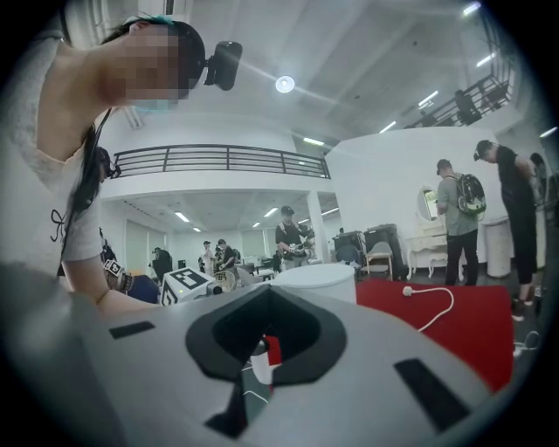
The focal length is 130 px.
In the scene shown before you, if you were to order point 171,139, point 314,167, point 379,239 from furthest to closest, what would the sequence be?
point 314,167 → point 171,139 → point 379,239

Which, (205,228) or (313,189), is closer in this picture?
(313,189)

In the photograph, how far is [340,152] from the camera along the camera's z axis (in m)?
3.122

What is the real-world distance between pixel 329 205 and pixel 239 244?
3.559 meters

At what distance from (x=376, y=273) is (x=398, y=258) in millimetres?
734

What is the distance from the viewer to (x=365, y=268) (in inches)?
67.58

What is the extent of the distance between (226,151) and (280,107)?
2.033 m

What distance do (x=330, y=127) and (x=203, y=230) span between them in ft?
19.041

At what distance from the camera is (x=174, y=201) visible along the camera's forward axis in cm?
283.7

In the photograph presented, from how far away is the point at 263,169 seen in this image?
305.5 centimetres

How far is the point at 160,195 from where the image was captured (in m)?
2.206

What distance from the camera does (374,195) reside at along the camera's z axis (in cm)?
243.6

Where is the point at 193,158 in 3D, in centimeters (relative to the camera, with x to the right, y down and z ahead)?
(-189.4, -145.6, 249.4)

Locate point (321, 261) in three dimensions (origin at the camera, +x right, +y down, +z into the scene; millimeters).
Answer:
(1030, 898, 2937)

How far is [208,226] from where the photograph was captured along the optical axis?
15.477 feet

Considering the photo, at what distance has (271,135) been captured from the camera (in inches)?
129.55

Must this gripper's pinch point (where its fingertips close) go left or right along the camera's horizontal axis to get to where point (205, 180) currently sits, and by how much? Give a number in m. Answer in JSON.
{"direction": "left", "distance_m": 1.478}

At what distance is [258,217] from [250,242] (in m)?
0.972

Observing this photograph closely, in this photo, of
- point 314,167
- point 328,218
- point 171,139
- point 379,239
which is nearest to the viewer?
point 379,239

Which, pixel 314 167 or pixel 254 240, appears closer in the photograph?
pixel 314 167

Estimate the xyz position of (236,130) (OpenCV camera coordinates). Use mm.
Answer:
(-1089, -2434, 2960)

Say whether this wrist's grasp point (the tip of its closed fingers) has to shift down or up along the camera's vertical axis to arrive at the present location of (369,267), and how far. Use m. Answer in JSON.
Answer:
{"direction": "down", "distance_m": 0.607}

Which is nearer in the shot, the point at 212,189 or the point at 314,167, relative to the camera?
the point at 212,189

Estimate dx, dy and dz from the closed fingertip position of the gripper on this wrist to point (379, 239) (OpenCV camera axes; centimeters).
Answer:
(176.4, 23.2, 183.6)

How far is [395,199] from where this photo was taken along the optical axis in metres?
2.039

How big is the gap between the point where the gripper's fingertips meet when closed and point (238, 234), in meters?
5.130

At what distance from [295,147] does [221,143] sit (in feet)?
6.699
